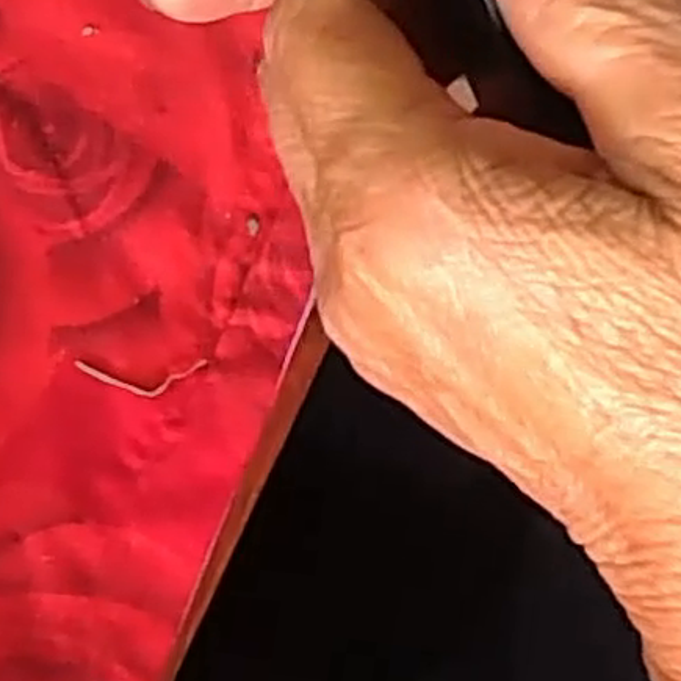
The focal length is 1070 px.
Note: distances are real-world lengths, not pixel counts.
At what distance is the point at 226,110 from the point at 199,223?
0.032 metres

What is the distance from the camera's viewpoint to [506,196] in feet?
0.482

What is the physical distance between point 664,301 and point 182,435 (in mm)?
135

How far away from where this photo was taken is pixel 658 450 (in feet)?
0.481

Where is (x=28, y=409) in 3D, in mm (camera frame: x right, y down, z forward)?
(-73, 16, 249)

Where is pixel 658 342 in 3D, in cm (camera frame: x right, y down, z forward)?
(4.1, 0.0, 14.4)

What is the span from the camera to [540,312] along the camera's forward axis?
0.148 metres

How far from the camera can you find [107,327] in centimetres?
25.5

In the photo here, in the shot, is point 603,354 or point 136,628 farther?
point 136,628

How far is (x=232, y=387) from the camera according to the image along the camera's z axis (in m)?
0.251

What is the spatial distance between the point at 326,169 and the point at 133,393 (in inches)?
4.25

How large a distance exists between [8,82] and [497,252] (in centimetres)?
17.3

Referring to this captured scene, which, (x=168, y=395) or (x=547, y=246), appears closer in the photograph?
(x=547, y=246)

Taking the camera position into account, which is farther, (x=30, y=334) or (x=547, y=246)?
(x=30, y=334)

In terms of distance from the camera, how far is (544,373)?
0.493ft

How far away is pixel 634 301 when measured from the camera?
0.144 metres

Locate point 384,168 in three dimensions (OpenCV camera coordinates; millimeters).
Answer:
(6, -24, 152)

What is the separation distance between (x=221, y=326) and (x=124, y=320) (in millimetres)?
23

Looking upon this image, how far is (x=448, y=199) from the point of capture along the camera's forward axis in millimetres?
147

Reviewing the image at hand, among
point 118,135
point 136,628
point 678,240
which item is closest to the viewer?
point 678,240

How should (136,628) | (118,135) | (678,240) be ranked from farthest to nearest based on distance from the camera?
(118,135) → (136,628) → (678,240)

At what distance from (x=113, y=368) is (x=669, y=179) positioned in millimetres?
146

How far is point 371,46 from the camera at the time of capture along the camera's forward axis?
0.164m
